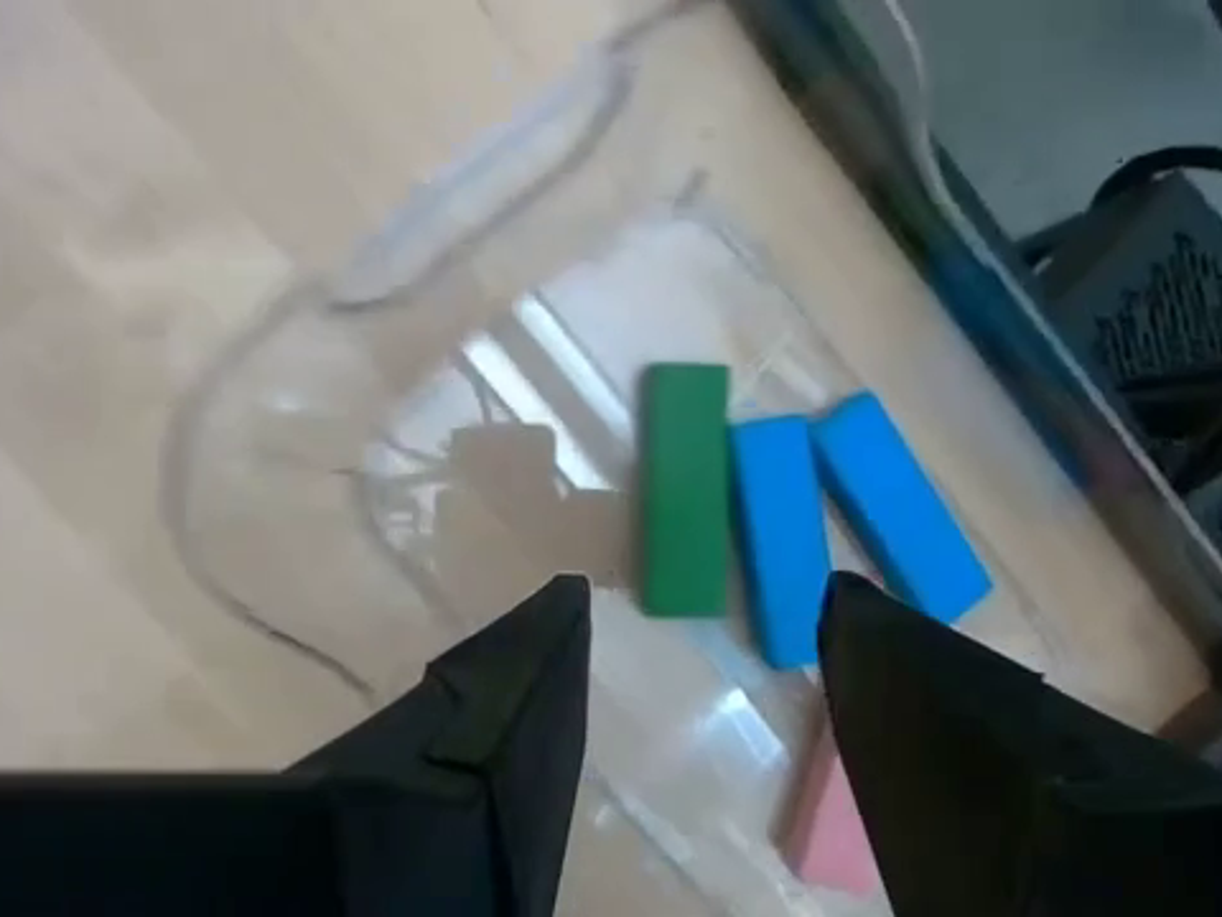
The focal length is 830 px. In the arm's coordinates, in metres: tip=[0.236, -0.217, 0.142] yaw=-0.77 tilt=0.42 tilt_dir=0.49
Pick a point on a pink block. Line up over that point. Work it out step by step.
Pink block: pixel (828, 852)
Spot straight below the gripper: (609, 542)
Gap right in the image ≈ 0.067 m
Gap up in the image ≈ -0.095 m
Image right, in the arm's axes = (cos(yaw), sin(yaw)) = (cos(-0.77), sin(-0.77)) = (0.718, -0.696)
Image up, in the arm's axes = (-sin(yaw), cos(yaw)) = (0.696, 0.718)
Move = gap right × image right + gap up × image up = 0.067 × (0.718, -0.696) + (-0.095) × (0.696, 0.718) = (-0.018, -0.115) m
New position = tip + move = (0.236, -0.217) + (-0.018, -0.115) = (0.218, -0.332) m
Length of the move = √((-0.018)² + (-0.115)²) = 0.116 m
Already lined up (within 0.02 m)? 0.116 ≥ 0.02, so no
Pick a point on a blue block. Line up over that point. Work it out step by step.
Blue block: pixel (879, 485)
Spot straight below the gripper: (609, 542)
Gap right in the image ≈ 0.080 m
Gap up in the image ≈ 0.018 m
Image right, in the arm's axes = (cos(yaw), sin(yaw)) = (cos(-0.77), sin(-0.77)) = (0.718, -0.696)
Image up, in the arm's axes = (-sin(yaw), cos(yaw)) = (0.696, 0.718)
Move = gap right × image right + gap up × image up = 0.080 × (0.718, -0.696) + 0.018 × (0.696, 0.718) = (0.070, -0.043) m
New position = tip + move = (0.236, -0.217) + (0.070, -0.043) = (0.306, -0.260) m
Length of the move = √(0.070² + (-0.043)²) = 0.082 m
Already lined up (within 0.02 m)? 0.082 ≥ 0.02, so no
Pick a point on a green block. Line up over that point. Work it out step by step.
Green block: pixel (688, 385)
Spot straight below the gripper: (609, 542)
Gap right in the image ≈ 0.021 m
Gap up in the image ≈ 0.046 m
Image right, in the arm's axes = (cos(yaw), sin(yaw)) = (cos(-0.77), sin(-0.77)) = (0.718, -0.696)
Image up, in the arm's axes = (-sin(yaw), cos(yaw)) = (0.696, 0.718)
Move = gap right × image right + gap up × image up = 0.021 × (0.718, -0.696) + 0.046 × (0.696, 0.718) = (0.047, 0.018) m
New position = tip + move = (0.236, -0.217) + (0.047, 0.018) = (0.283, -0.199) m
Length of the move = √(0.047² + 0.018²) = 0.050 m
Already lined up (within 0.02 m)? 0.050 ≥ 0.02, so no
